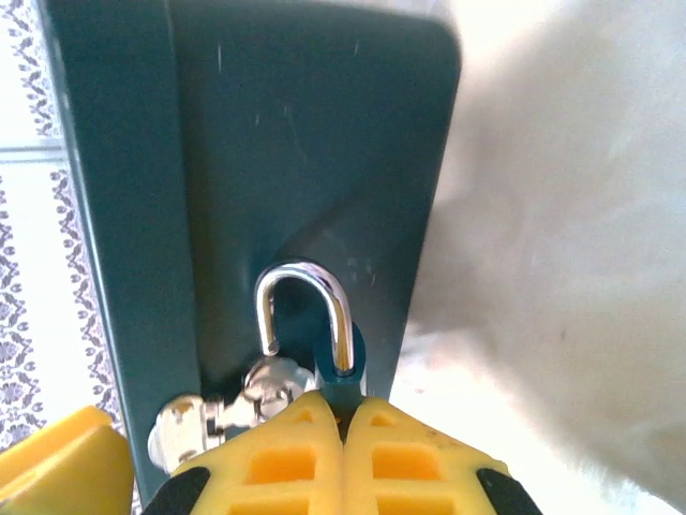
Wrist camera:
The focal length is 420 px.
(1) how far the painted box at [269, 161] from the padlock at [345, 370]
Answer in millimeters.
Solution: ~45 mm
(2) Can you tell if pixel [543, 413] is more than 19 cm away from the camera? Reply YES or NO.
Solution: NO
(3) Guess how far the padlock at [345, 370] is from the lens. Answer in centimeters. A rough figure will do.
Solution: Depth: 9 cm.
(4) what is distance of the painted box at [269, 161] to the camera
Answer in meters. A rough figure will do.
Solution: Maybe 0.08 m.
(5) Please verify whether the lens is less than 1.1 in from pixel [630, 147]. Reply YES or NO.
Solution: NO
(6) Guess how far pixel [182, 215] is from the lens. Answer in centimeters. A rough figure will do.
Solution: 7 cm from the camera.
